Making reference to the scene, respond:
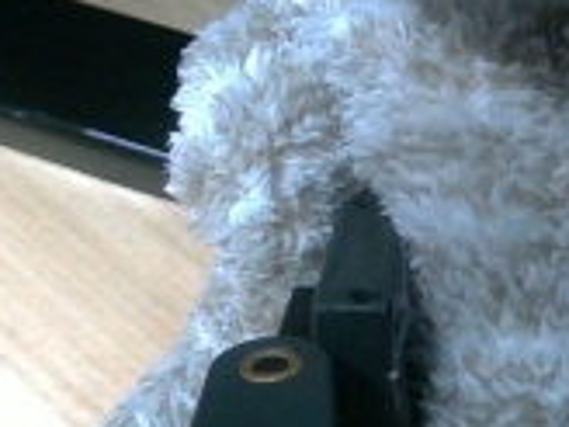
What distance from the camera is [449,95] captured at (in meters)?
0.090

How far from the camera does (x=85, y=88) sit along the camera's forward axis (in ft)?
0.478

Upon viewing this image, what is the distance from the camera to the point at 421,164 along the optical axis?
0.090 metres

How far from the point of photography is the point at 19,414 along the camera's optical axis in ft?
0.421

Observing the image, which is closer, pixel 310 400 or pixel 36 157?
pixel 310 400

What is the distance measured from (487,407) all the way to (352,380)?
1.6 centimetres

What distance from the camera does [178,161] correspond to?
0.363ft

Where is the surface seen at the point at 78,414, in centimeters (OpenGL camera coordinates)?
(-3.2, -3.2, -12.7)

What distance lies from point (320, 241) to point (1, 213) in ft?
0.237

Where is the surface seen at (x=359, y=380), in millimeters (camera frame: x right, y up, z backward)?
(8, -17, -75)

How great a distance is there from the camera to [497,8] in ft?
0.301

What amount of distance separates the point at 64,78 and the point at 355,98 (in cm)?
7.2

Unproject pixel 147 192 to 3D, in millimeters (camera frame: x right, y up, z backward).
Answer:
(-24, 4, -145)

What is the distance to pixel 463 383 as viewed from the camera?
0.081 meters

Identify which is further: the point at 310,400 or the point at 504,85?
the point at 504,85

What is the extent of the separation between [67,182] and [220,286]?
2.23 inches

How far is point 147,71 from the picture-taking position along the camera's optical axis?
0.480 feet

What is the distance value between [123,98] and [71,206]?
0.022m

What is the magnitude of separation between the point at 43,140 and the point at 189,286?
38 millimetres

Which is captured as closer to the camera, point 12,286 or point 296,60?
point 296,60

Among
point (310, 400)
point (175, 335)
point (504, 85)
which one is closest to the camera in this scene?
point (310, 400)

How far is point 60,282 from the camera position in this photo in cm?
13.8

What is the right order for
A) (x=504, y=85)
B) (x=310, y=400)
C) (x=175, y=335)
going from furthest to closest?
(x=175, y=335) → (x=504, y=85) → (x=310, y=400)
